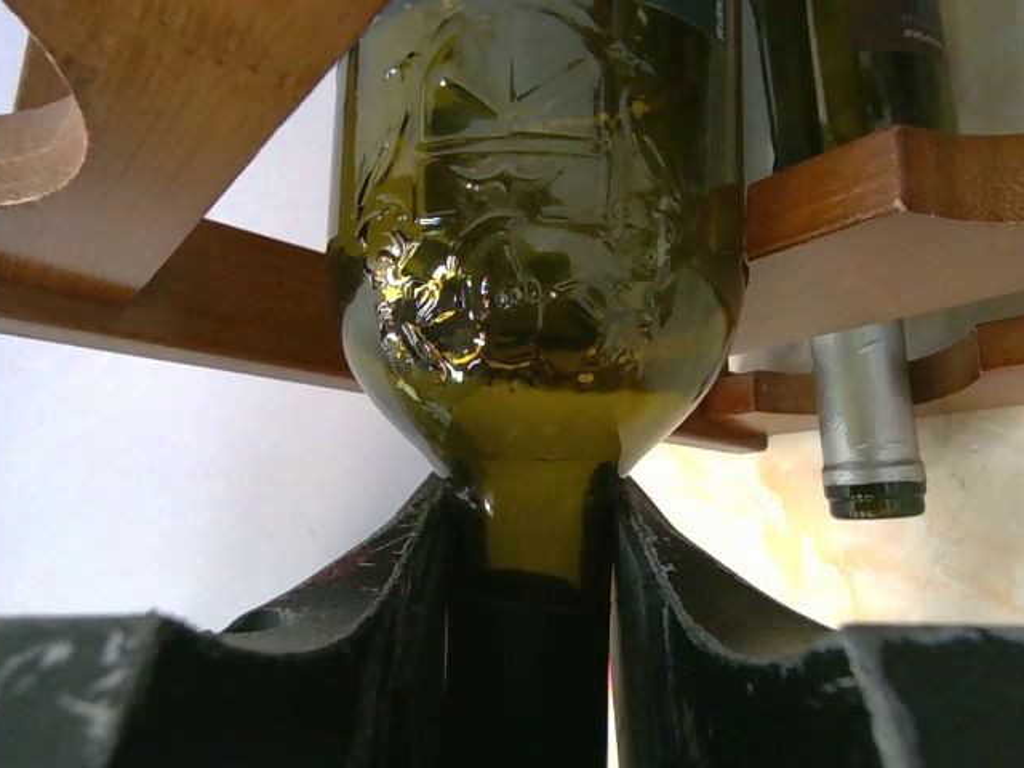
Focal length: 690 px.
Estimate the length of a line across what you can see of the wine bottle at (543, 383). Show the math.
Actual span ≈ 5.5 cm
Endpoints: (360, 383), (709, 383)
Apparent span = 709 - 360 = 349 px
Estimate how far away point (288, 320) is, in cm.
15.2
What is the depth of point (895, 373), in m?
0.203
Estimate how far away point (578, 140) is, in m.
0.094
